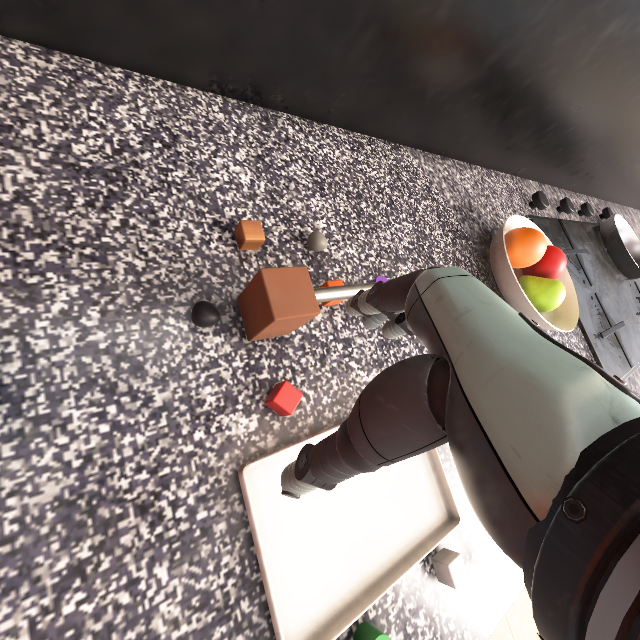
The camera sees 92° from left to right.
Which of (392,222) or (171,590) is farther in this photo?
(392,222)

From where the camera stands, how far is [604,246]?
3.659 feet

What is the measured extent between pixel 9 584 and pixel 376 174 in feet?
2.045

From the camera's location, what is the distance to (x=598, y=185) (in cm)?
119.4

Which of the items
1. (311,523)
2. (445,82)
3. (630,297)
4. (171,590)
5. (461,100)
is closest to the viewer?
(171,590)

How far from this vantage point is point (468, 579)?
0.372 metres

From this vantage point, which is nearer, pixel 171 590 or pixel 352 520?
pixel 171 590

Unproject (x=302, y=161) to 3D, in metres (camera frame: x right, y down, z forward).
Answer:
(-0.026, -0.235, 0.457)

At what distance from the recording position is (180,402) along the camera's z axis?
0.275m

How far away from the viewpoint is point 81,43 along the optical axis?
0.320 m

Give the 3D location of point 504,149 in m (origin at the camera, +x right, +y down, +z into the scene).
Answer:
(0.449, -0.415, 0.751)

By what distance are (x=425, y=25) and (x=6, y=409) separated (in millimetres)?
607

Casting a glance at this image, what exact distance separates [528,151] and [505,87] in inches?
12.33

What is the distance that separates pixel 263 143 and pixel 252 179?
2.80 inches

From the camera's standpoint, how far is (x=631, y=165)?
1.096m

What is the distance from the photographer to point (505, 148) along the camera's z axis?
0.748m

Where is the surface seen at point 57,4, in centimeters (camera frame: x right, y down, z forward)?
(-24.4, -29.4, 28.7)

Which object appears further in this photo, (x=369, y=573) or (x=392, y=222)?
(x=392, y=222)

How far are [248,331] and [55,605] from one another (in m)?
0.231

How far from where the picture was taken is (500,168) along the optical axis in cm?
83.6

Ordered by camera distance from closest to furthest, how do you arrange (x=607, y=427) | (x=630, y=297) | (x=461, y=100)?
(x=607, y=427) → (x=461, y=100) → (x=630, y=297)

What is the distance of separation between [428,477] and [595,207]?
1503 mm

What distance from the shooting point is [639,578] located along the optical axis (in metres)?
0.043
